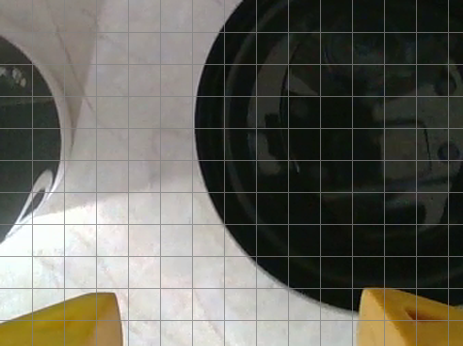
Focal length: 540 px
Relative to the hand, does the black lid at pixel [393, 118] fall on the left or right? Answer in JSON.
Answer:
{"value": "right"}
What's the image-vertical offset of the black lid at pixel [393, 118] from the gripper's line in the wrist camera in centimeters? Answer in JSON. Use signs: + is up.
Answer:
{"up_cm": 0.9}
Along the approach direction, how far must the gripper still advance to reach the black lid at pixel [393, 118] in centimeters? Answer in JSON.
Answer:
{"value_cm": 6.3}
